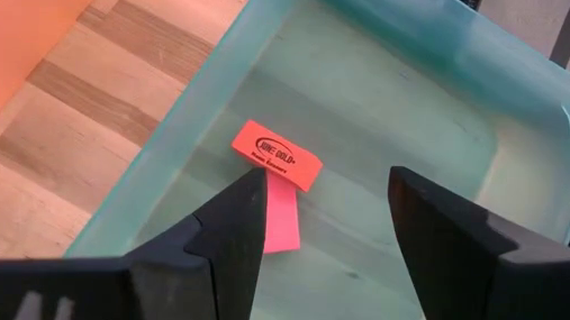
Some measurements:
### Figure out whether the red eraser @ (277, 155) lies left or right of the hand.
Left

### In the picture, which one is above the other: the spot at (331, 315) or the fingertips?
The fingertips

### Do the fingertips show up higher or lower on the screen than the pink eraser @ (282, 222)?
Higher

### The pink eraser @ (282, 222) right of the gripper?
No

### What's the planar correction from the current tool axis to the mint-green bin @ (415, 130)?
Right: 6.6 centimeters, then down: 3.4 centimeters

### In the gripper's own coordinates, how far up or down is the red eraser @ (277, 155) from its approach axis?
Down: 3.6 centimeters

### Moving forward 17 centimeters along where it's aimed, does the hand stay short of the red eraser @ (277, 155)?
No

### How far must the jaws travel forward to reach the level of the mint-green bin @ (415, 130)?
About 12.4 centimeters

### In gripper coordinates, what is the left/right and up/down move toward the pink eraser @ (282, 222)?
Left: 1.9 centimeters, then down: 7.0 centimeters

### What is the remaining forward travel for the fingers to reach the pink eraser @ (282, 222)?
About 7.5 centimeters

